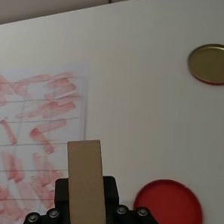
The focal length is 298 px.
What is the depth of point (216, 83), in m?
0.35
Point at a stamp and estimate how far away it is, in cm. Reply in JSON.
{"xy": [86, 185], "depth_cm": 15.6}
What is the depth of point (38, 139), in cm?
35.5
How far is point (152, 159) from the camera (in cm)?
31.9
